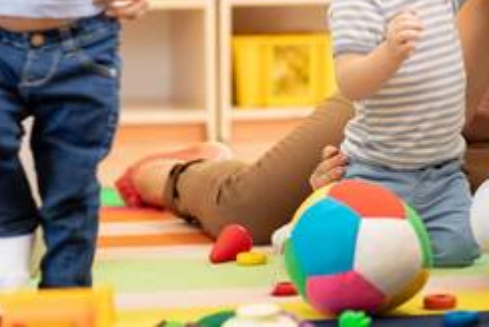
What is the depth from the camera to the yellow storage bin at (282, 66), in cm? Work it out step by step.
Edges: (232, 70), (332, 70)
Real span across the line of sight ≈ 21.9 cm
Span in the image = 332 - 232 = 100 px
Focal length ≈ 1710 px
Depth = focal length * real span / span in the image = 1710 * 21.9 / 100 = 374.5 cm
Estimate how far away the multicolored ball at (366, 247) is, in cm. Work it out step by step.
Edges: (282, 249), (430, 249)
Real span across the line of sight ≈ 15.5 cm
Span in the image = 430 - 282 = 148 px
Depth = focal length * real span / span in the image = 1710 * 15.5 / 148 = 179.1 cm
